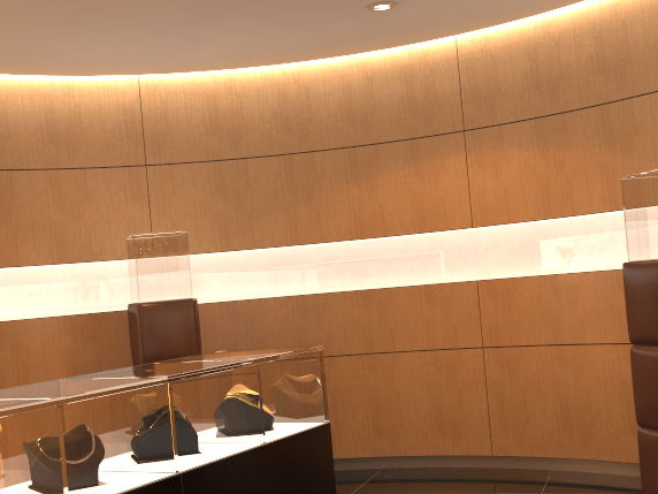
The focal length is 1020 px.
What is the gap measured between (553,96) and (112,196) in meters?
3.46

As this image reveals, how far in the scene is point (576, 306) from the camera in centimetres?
745

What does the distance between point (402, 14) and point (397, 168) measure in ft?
4.75

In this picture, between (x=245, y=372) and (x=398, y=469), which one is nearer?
(x=245, y=372)

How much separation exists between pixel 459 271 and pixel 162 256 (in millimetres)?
2297

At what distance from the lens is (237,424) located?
13.9 feet

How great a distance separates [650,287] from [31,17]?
4.01 metres

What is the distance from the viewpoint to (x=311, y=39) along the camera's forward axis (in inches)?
297

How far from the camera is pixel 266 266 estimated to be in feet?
27.2

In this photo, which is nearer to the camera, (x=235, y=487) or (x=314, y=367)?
(x=235, y=487)

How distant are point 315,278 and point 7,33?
122 inches

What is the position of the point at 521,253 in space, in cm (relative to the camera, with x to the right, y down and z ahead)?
(143, 5, 771)

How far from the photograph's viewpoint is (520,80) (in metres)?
7.69

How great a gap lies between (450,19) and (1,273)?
150 inches

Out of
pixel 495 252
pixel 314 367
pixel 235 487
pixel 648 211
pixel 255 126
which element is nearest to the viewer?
pixel 235 487

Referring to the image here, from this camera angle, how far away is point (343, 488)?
7.52 m

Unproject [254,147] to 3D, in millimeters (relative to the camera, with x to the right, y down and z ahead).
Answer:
(-608, -806, 8330)

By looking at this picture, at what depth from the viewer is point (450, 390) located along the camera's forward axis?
7.99 metres

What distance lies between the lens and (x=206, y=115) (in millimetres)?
8310

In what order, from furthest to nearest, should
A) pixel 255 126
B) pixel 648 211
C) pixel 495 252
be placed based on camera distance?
pixel 255 126, pixel 495 252, pixel 648 211

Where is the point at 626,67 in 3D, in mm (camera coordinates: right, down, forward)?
(2005, -1211, 7104)

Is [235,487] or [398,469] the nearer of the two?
[235,487]

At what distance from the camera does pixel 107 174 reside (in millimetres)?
8077
